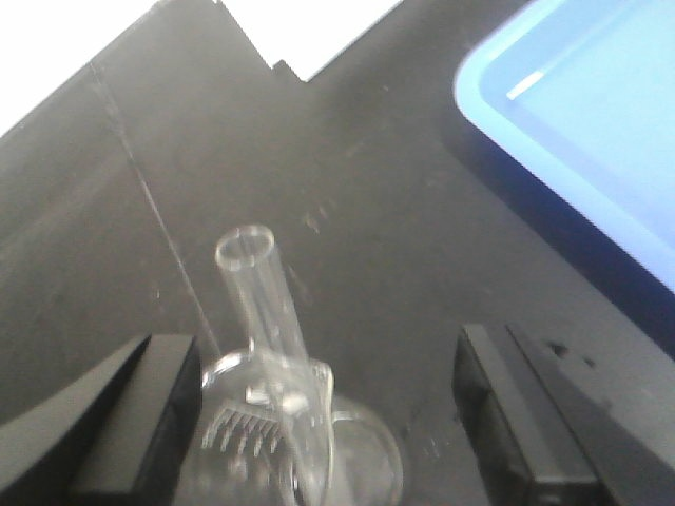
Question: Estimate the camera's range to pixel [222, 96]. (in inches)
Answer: Approx. 18.6 inches

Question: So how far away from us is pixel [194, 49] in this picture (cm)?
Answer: Approx. 53.0 centimetres

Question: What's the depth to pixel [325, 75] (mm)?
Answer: Approx. 423 millimetres

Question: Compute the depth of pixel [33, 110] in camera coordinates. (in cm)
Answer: Approx. 61.2 centimetres

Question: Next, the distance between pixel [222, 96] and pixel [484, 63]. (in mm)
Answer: Approx. 247 millimetres

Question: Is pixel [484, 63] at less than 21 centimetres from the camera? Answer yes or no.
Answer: No

